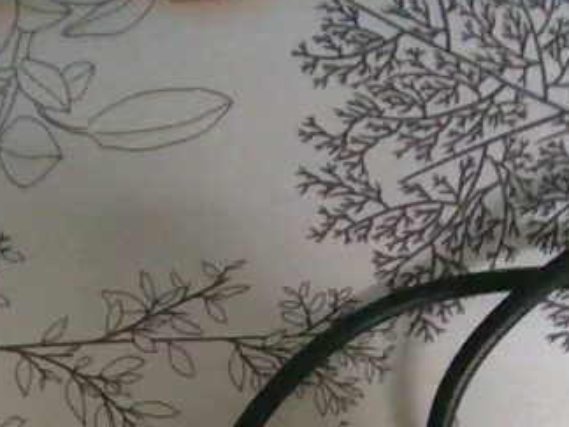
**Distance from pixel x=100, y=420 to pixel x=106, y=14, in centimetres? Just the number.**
5.7

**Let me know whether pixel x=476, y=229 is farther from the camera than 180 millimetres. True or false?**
false

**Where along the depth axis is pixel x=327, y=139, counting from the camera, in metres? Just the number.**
0.100

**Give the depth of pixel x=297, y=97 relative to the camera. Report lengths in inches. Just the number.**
3.9

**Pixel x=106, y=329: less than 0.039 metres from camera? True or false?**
false

